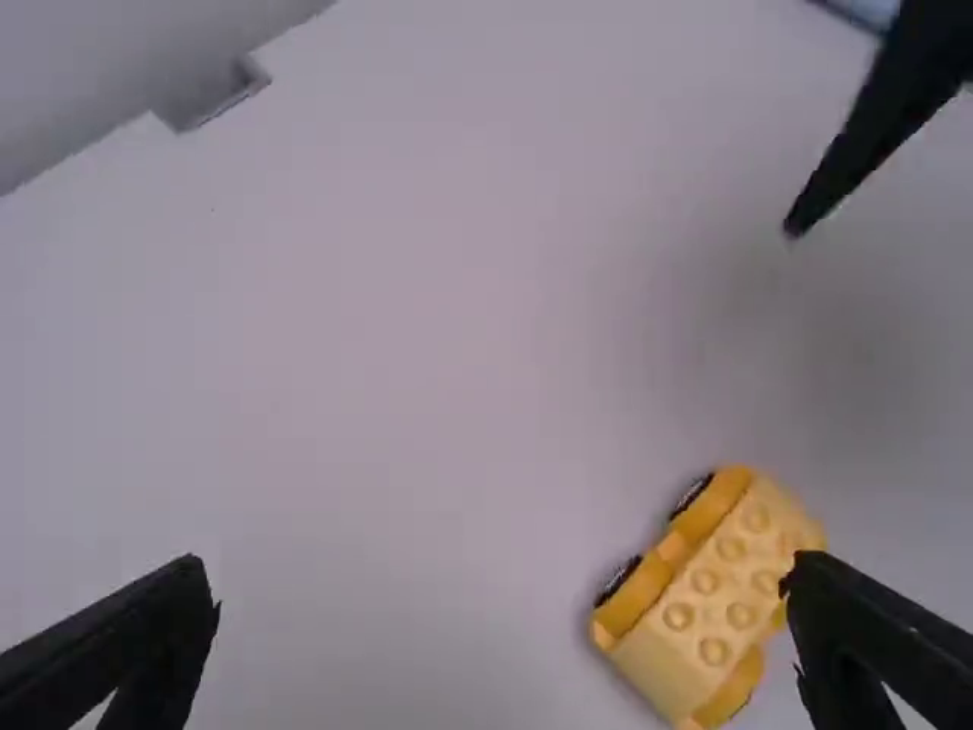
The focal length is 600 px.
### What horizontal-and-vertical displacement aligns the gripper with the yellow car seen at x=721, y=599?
Right: 7.9 centimetres, then down: 9.4 centimetres

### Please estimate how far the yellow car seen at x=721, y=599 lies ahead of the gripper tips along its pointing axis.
8.4 centimetres

